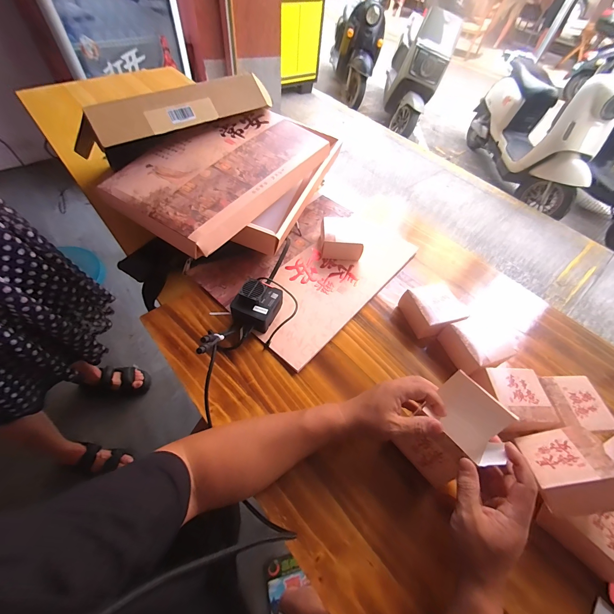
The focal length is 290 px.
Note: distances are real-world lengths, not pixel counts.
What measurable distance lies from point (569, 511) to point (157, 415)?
122.6 centimetres

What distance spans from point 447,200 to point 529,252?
73.4 centimetres

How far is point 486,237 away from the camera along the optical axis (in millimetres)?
2105

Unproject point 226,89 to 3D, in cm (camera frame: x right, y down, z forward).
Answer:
(-18.1, -49.2, 64.6)

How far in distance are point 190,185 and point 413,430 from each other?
566mm

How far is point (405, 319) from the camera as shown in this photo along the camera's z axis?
22.64 inches

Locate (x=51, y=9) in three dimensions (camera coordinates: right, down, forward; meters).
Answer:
(-1.147, -1.334, 1.279)

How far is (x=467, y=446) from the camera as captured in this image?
387 millimetres

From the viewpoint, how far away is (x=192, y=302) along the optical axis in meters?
0.564

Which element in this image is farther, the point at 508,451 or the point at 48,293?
the point at 48,293

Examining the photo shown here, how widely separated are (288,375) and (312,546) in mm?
229

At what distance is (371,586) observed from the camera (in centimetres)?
34.3

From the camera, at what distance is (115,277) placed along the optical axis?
1604mm

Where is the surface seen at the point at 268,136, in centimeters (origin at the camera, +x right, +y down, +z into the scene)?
(-8.8, -38.9, 65.0)

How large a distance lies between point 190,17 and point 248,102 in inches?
82.10

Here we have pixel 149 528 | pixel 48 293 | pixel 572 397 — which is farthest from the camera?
pixel 48 293

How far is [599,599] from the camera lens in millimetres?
350

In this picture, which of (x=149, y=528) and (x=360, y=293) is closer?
(x=149, y=528)

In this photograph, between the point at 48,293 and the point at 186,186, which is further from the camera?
the point at 48,293

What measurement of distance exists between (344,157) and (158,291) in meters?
2.407

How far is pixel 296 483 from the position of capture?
40.0 centimetres

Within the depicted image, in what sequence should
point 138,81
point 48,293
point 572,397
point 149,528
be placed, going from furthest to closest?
point 138,81 → point 48,293 → point 572,397 → point 149,528

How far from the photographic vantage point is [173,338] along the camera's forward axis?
1.674 feet
